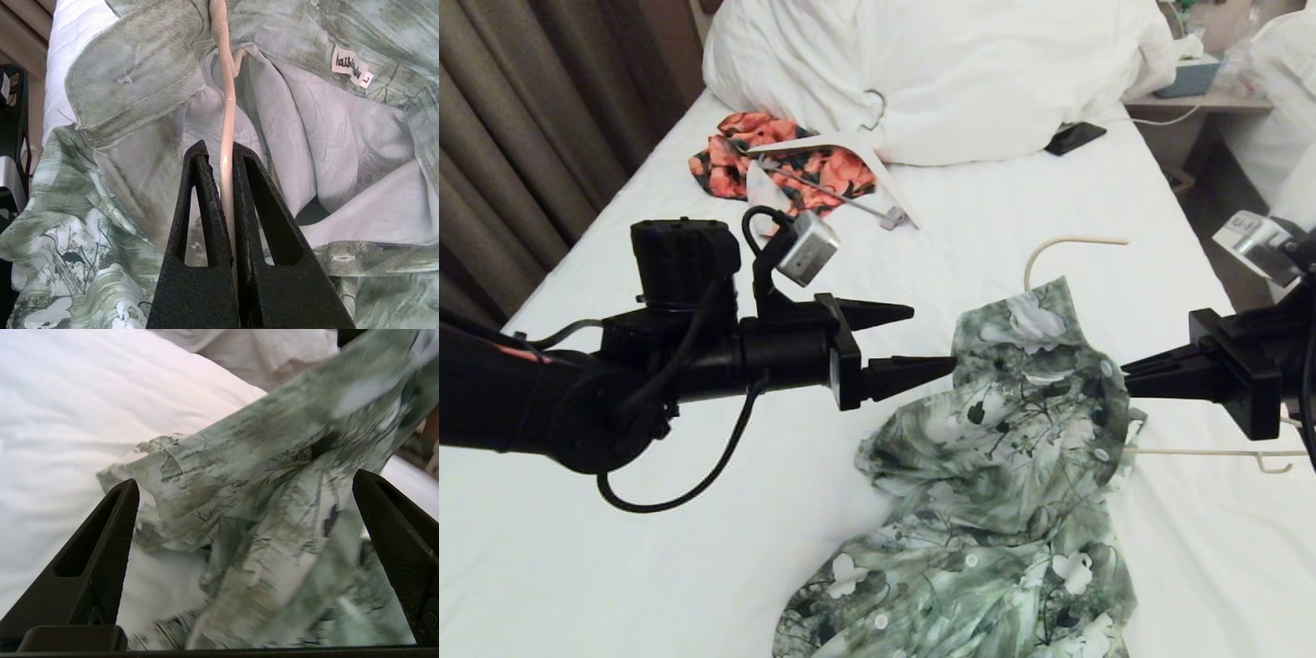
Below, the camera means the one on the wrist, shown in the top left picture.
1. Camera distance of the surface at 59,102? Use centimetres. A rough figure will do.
55
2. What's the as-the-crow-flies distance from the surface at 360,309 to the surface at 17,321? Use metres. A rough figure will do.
0.32
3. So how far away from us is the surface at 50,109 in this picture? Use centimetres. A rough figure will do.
56
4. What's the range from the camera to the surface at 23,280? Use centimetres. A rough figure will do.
39
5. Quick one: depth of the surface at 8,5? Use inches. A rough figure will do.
52
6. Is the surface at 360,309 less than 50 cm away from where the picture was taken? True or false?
True
